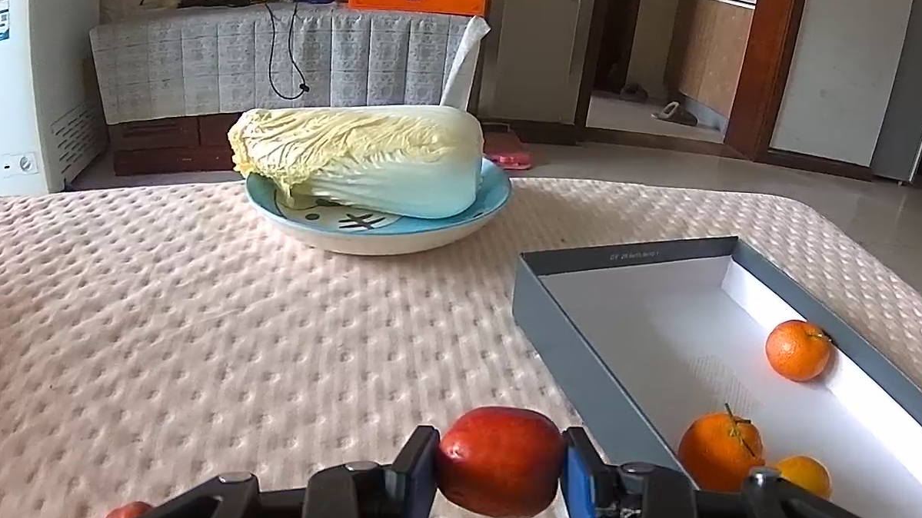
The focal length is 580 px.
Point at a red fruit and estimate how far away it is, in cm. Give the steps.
Position in the image: (500, 457)
Edges: (440, 445), (558, 476)
Apparent size = sqrt((558 - 440)^2 + (476 - 445)^2) = 122 px
Physical size ≈ 3.0 cm
Distance = focal length * physical size / apparent size = 580 * 3.0 / 122 = 14.3 cm
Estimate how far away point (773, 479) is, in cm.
9.4
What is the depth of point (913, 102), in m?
2.574
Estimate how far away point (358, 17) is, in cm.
146.9
